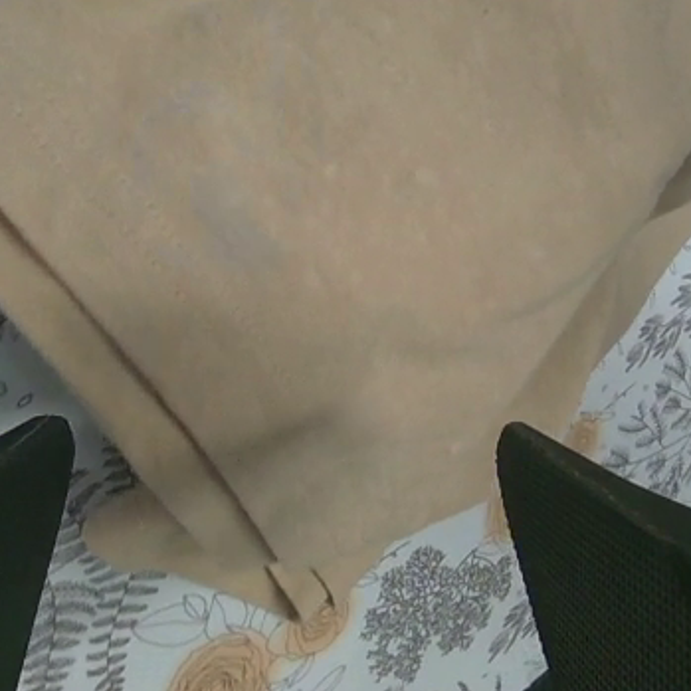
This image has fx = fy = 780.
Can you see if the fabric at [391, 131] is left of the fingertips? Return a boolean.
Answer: False
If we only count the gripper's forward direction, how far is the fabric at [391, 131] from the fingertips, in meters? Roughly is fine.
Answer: 0.06 meters.
